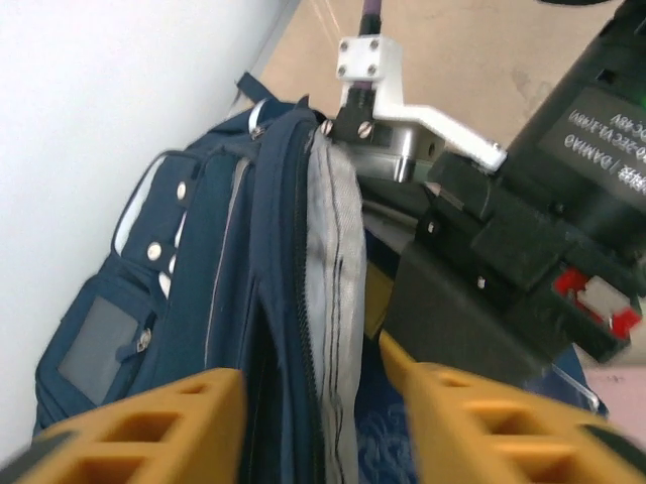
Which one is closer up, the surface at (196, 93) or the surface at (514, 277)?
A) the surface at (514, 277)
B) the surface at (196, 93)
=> A
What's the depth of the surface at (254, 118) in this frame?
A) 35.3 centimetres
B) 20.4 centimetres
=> A
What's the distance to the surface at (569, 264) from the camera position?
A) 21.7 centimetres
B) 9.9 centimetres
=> B
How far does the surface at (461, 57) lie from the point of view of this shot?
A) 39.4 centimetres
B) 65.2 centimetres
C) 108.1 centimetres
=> A
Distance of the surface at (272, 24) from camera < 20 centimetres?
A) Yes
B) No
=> B
